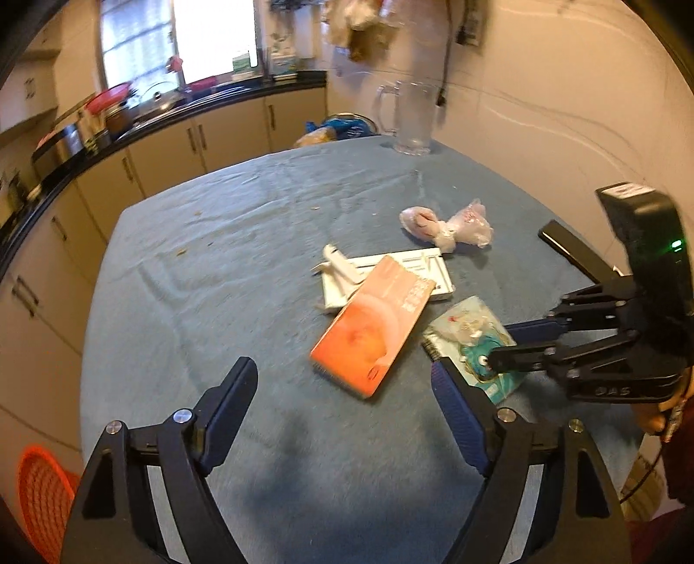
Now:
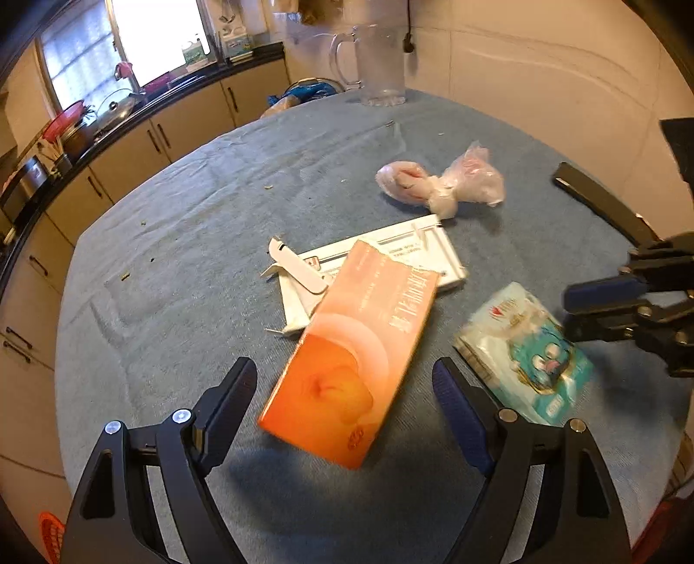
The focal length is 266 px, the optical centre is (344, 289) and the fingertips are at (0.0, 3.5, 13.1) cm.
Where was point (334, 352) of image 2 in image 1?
[366, 318]
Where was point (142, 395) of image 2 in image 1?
[194, 343]
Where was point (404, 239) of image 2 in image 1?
[414, 261]
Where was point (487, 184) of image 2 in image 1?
[479, 231]
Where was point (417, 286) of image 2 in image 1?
[421, 287]
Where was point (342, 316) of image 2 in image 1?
[373, 297]
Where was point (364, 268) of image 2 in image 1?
[389, 271]
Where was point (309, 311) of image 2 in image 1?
[347, 295]
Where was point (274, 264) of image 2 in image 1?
[322, 264]
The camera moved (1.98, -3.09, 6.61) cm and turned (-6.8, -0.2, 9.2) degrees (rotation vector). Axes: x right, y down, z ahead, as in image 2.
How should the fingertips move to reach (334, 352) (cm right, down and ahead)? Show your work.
Same point in image 1: (366, 318)
Lens distortion: small
Corrected for the turn = (366, 318) rotated by (6.8, 0.2, -9.2) degrees = (369, 283)
Disparity in y = 283 - 352 = -69 px
Pixels from centre = 283 - 289 = -6 px
Depth = (focal length * move down - pixels from centre * move ahead) / disparity = (266 * (-3.09) - (-6) * 6.61) / (-69) = (-821.94 - (-39.66)) / (-69) = -782.28 / (-69) = 11.3 cm
Right of the camera = (x - centre x) * depth / focal length = (334 - 344) * 11.3 / 266 = -0.4 cm
Down from the camera = (y - centre y) * depth / focal length = (352 - 289) * 11.3 / 266 = 2.7 cm
From the fingertips = (right, down, depth) - fingertips = (-0.4, 2.7, 11.3) - (0.0, 3.5, 13.1) = (-0.4, -0.8, -1.8) cm
If I closed now, would that point be between the fingertips? maybe
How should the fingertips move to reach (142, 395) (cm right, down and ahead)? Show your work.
Same point in image 1: (194, 343)
Lens distortion: too large to triangulate
Depth by eye ≈ 13.2 cm
Right of the camera ≈ -13.9 cm
Down from the camera ≈ 7.3 cm
From the fingertips = (right, down, depth) - fingertips = (-13.9, 7.3, 13.2) - (0.0, 3.5, 13.1) = (-13.9, 3.8, 0.1) cm
If I closed now, would that point be between the fingertips? no
